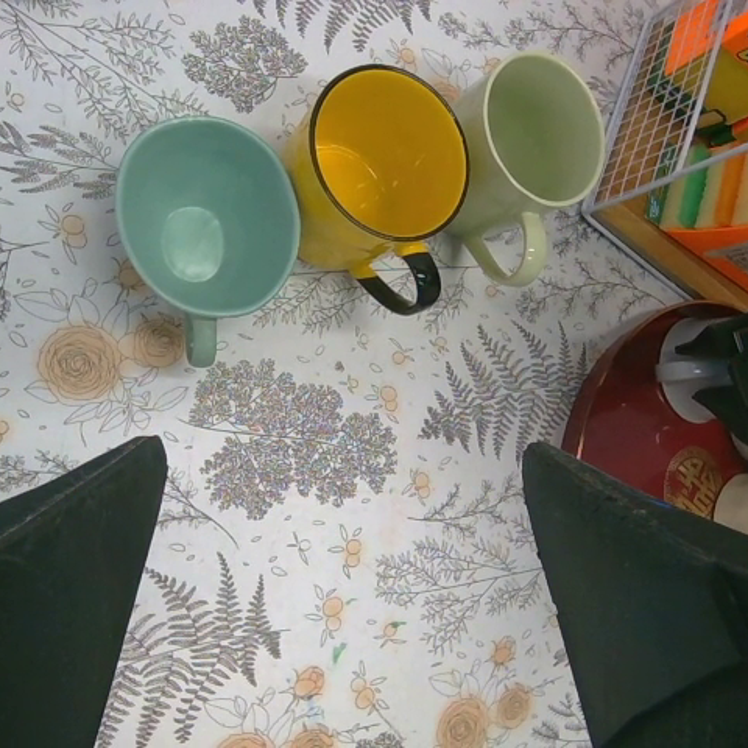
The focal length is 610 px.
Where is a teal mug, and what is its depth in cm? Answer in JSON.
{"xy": [209, 222], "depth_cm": 34.0}
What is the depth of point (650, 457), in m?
0.473
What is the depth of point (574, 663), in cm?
11.7
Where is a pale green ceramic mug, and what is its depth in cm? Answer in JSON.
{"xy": [532, 123], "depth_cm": 37.1}
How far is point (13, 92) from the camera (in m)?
0.307
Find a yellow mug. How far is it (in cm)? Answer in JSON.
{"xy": [376, 159], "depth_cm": 36.0}
